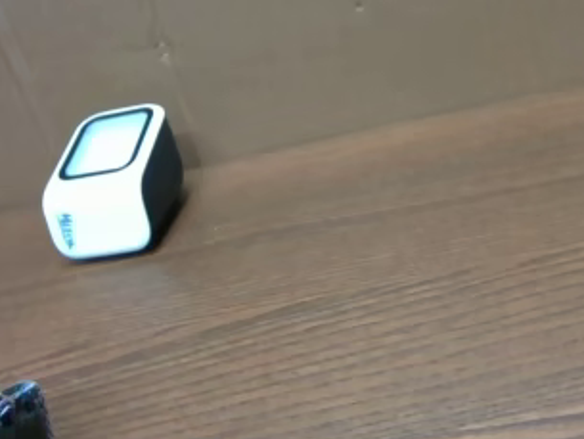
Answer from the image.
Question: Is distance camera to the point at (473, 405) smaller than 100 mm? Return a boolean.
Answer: false

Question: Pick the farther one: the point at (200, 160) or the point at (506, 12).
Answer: point at (200, 160)

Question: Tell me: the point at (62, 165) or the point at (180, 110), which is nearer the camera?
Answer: point at (62, 165)

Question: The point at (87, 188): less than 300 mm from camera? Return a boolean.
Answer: false

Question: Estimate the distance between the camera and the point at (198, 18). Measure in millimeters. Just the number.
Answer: 583

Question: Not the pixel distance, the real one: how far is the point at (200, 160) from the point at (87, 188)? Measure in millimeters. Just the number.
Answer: 167

